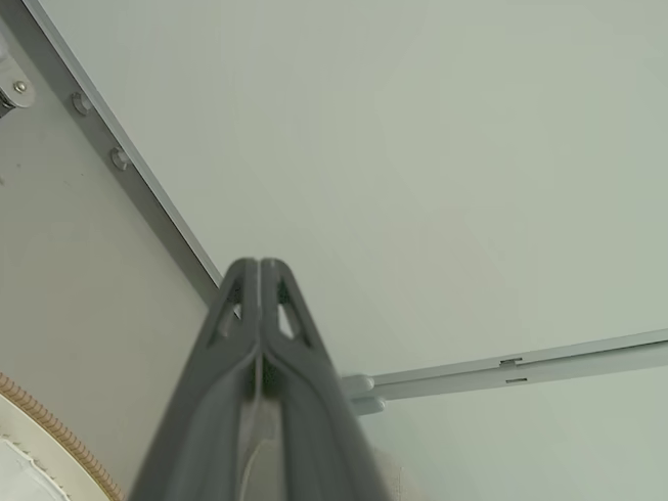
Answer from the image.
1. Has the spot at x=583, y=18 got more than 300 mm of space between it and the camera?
yep
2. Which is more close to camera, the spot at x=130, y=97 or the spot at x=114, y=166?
spot at x=130, y=97
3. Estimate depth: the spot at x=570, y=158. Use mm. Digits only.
668
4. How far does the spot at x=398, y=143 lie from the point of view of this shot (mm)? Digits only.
669
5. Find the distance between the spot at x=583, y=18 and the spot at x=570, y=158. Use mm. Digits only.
169
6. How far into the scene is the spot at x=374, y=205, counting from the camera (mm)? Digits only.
727
